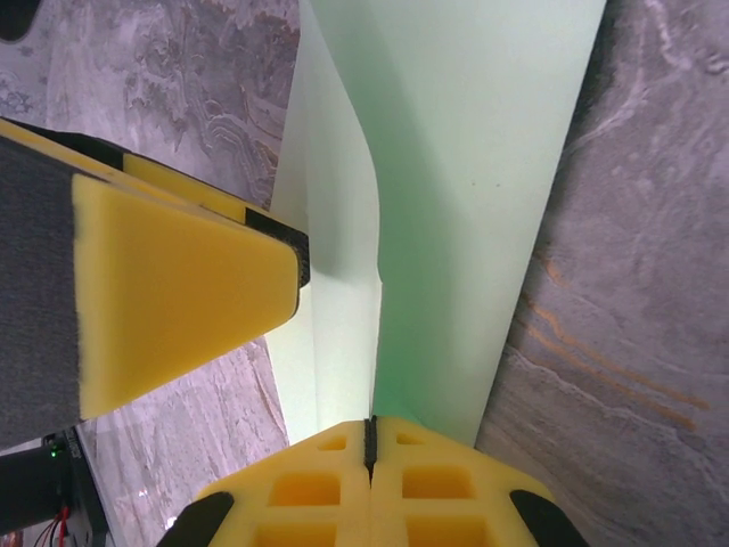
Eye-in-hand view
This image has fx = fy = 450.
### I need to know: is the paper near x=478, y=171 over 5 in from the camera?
Nope

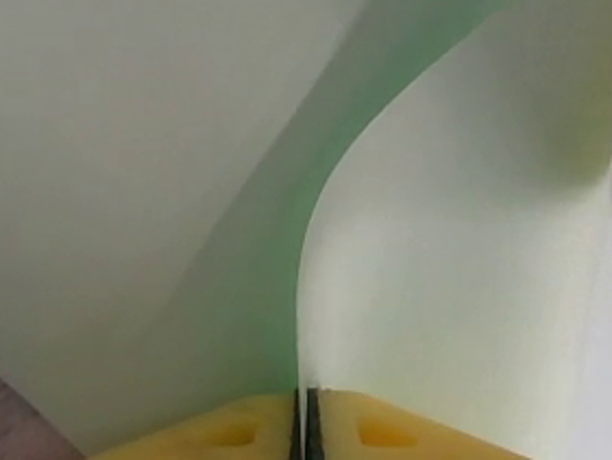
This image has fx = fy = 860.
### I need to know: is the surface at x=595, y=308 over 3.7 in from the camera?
Yep

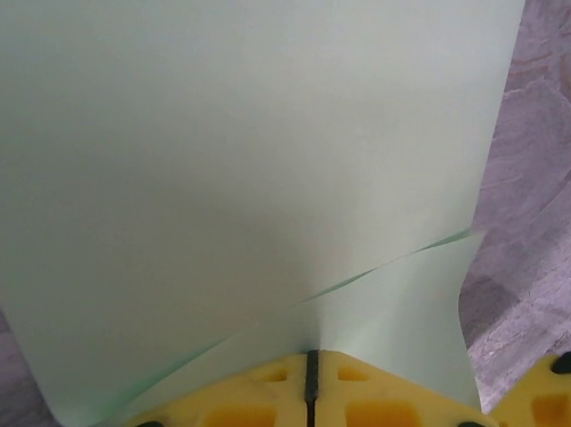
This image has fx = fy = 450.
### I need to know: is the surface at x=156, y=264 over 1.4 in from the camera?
Yep

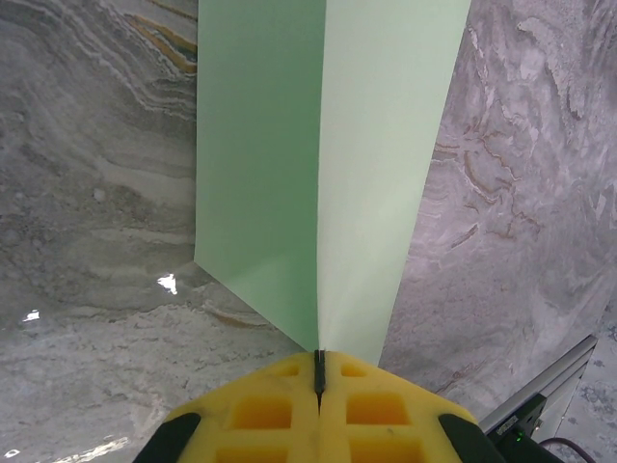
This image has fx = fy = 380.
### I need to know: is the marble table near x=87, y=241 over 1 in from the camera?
Yep

